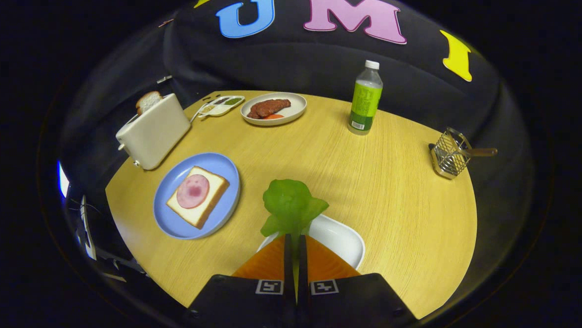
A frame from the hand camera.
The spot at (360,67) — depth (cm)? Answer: 42.9
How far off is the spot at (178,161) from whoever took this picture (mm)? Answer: 365
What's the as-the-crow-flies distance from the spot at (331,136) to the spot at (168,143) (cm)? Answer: 46.0
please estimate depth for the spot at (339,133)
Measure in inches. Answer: 15.2
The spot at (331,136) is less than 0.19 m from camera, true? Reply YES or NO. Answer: NO
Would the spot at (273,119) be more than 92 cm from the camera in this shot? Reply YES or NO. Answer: NO
